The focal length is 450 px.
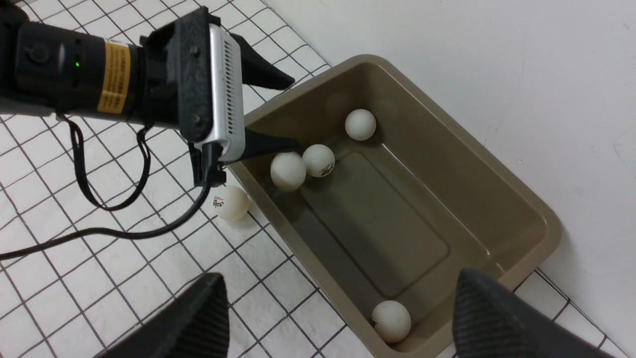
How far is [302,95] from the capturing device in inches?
20.16

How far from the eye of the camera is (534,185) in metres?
0.46

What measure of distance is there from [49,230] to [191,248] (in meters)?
0.16

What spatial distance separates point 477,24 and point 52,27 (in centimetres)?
34.1

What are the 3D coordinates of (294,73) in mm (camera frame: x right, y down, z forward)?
(-48, -166, 660)

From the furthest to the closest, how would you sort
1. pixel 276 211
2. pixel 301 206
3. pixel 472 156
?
pixel 301 206
pixel 472 156
pixel 276 211

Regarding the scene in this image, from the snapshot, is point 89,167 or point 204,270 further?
point 89,167

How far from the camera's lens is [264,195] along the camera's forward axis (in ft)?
1.46

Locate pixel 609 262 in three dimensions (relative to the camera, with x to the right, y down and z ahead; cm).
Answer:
(26.9, 7.2, 43.2)

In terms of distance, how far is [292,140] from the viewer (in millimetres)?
411

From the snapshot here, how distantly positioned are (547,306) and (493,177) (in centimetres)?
15.7

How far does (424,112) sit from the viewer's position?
0.51 meters

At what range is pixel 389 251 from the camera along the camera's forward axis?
0.52 m

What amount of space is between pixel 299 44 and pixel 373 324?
0.44 metres

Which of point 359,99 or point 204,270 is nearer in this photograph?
point 204,270

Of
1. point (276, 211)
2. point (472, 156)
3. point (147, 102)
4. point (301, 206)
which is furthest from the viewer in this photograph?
point (301, 206)

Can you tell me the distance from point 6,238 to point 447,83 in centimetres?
51.4

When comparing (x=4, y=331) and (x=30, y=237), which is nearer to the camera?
(x=4, y=331)

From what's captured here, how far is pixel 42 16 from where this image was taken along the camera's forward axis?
690 mm

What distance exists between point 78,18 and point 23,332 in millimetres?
478

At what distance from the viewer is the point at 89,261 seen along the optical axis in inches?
19.40

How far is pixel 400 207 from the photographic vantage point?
21.58 inches

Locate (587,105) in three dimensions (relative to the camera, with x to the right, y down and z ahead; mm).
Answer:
(212, -67, 370)
